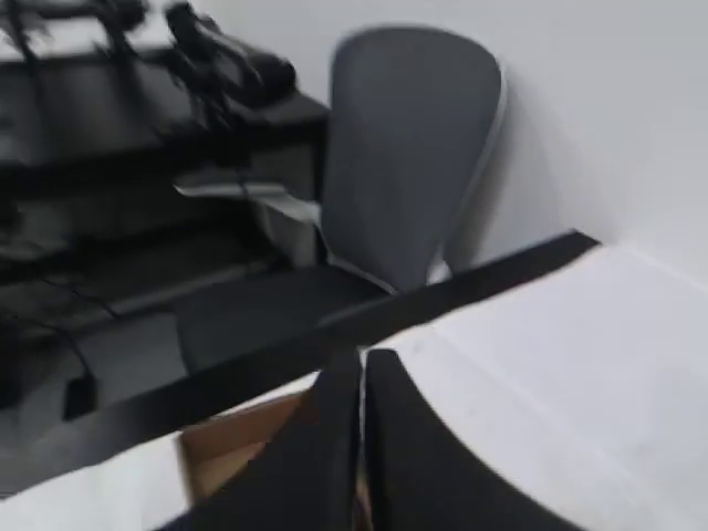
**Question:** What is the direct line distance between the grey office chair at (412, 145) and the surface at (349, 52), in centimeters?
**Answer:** about 31.6cm

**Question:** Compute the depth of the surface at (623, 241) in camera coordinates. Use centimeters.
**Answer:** about 85.6cm

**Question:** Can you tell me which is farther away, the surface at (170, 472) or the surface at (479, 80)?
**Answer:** the surface at (479, 80)

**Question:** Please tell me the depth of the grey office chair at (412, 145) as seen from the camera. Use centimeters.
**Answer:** about 103.9cm

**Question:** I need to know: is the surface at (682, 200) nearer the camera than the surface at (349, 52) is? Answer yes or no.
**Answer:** yes

